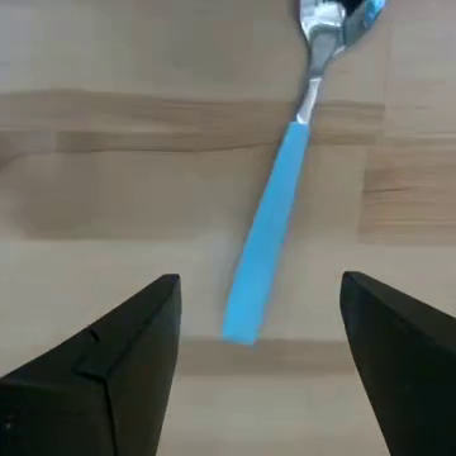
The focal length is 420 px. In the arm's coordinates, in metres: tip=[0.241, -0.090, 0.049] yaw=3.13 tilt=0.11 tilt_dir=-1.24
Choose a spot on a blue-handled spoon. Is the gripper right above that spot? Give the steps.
Blue-handled spoon: at (270, 228)
Going straight down, the gripper lands at: (263, 238)
Offset right in the picture: about 0.003 m
Offset up in the picture: about 0.004 m
Picture right, in the arm's axes = (cos(yaw), sin(yaw)) = (cos(3.13), sin(3.13)) = (-1.000, 0.012)
Picture up, in the arm's axes = (-sin(yaw), cos(yaw)) = (-0.012, -1.000)
Move = offset right * picture right + offset up * picture up = 0.003 * (-1.000, 0.012) + 0.004 * (-0.012, -1.000) = (-0.003, -0.004) m
Target = tip + move = (0.241, -0.090) + (-0.003, -0.004) = (0.238, -0.094) m
Length of the move = sqrt((-0.003)^2 + (-0.004)^2) = 0.005 m
Lined up (within 0.02 m)? 0.005 < 0.02, so yes
